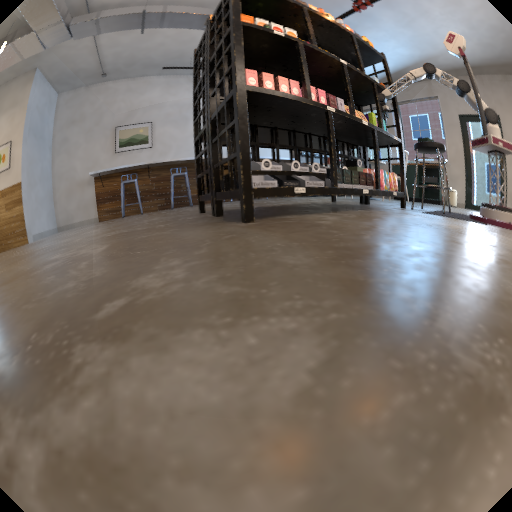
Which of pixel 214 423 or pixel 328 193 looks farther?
pixel 328 193

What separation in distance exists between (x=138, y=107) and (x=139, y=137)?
2.408ft

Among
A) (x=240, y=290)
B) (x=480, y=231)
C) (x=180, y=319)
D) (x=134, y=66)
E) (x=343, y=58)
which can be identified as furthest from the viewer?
(x=134, y=66)

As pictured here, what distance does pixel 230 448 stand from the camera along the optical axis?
3.26 inches

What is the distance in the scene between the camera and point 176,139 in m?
3.69

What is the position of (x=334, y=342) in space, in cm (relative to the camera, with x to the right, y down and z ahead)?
(7.2, 7.9, 16.9)

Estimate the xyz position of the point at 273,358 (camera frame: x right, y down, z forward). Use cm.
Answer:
(1.5, 8.6, 15.9)

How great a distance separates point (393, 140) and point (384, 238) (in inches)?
64.00

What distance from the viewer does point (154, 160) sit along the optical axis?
360.7 centimetres

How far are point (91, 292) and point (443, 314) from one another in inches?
21.01

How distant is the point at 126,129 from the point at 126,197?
1462mm

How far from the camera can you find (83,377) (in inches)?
4.65

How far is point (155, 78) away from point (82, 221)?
3472 mm

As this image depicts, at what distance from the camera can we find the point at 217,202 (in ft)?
4.25

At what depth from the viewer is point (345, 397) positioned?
0.363ft

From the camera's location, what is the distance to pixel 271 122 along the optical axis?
4.129ft

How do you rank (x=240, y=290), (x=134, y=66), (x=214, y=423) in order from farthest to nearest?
(x=134, y=66) > (x=240, y=290) > (x=214, y=423)

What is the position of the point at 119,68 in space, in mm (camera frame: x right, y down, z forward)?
(-2717, -3731, 2264)

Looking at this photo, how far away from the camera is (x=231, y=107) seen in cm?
95.7

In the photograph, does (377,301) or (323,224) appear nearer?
(377,301)

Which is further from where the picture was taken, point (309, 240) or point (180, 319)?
point (309, 240)

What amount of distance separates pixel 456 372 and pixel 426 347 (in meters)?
0.04

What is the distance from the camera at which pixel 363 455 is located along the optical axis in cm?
6.6
